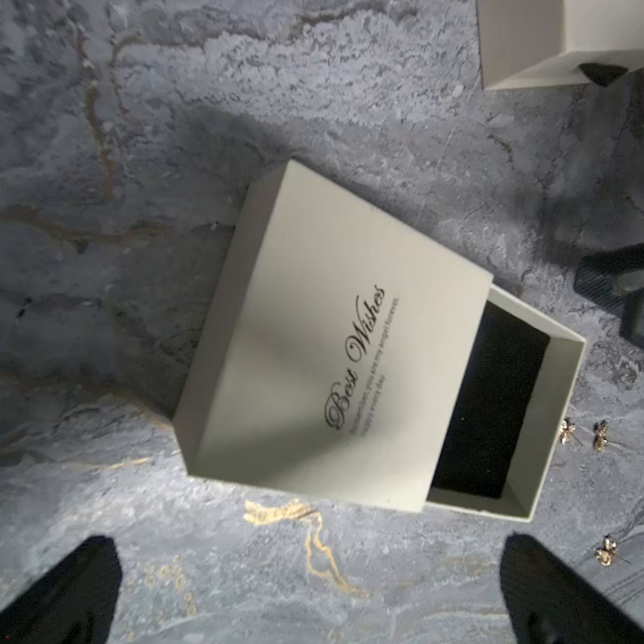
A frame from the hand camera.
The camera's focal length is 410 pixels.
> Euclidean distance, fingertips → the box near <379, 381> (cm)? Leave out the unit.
4.9
